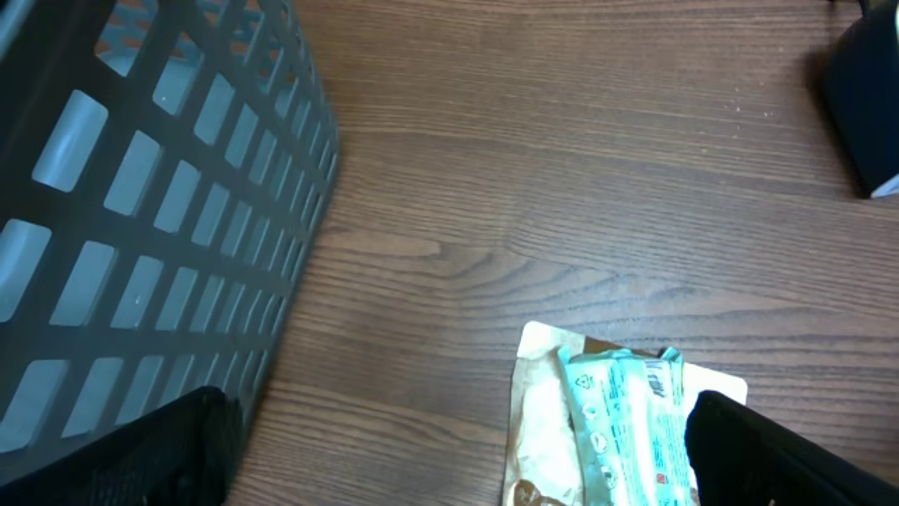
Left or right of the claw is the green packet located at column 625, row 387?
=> right
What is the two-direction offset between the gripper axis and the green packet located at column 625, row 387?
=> 10.9 centimeters right / 12.8 centimeters down
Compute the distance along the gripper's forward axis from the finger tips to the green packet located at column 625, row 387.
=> 14.8 centimeters
